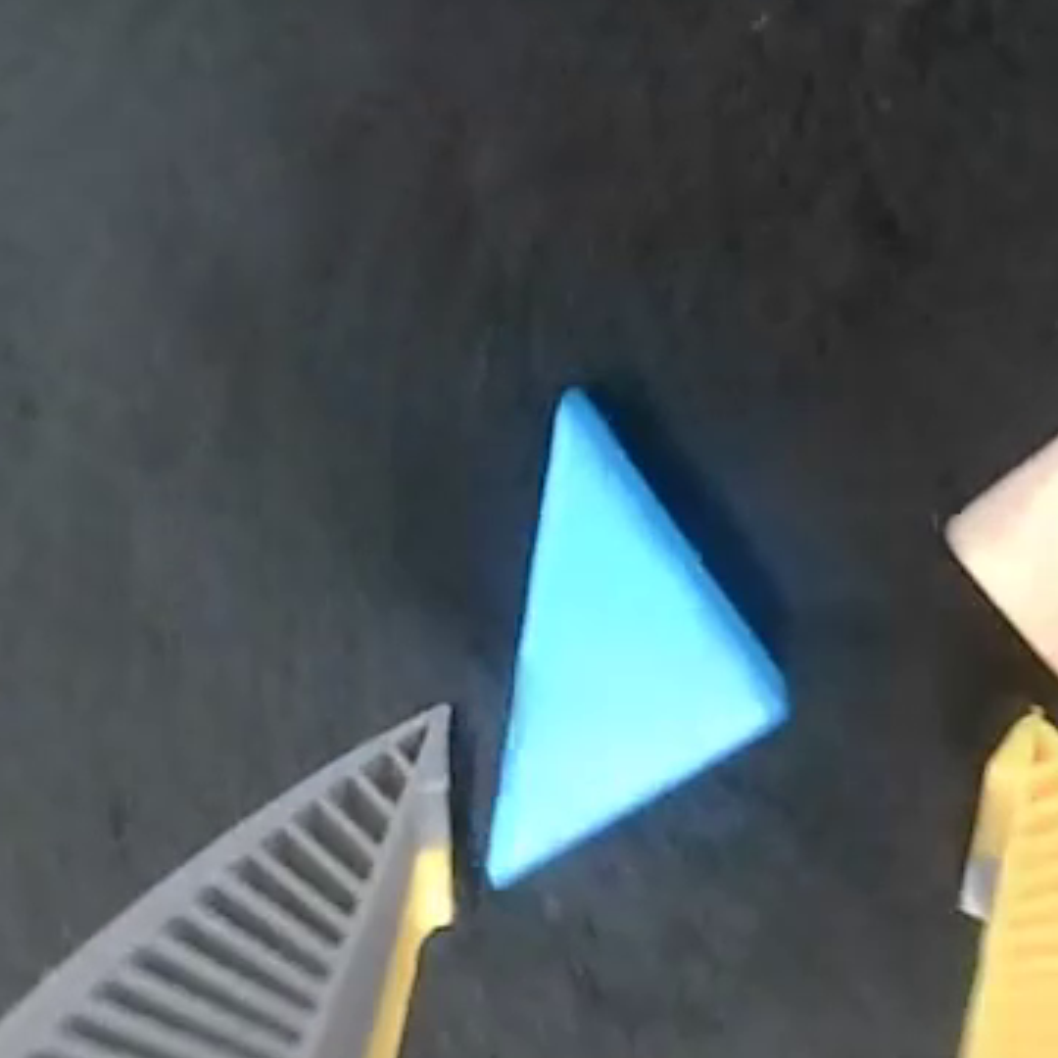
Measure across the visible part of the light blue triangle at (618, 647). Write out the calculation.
Actual size ≈ 2.3 cm
Endpoints: (519, 633), (784, 672)
Size in pixels = √((784 − 519)² + (672 − 633)²) = 268 px
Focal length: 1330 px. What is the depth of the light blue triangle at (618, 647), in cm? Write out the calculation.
Distance from the camera = focal length × actual size / size in pixels = 1330 × 2.3 / 268 = 11.4 cm
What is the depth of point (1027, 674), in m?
0.12
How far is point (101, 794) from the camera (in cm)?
13.6
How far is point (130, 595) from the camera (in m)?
0.13
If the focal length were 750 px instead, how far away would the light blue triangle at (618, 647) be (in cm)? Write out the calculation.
Distance from the camera = focal length × actual size / size in pixels = 750 × 2.3 / 268 = 6.4 cm
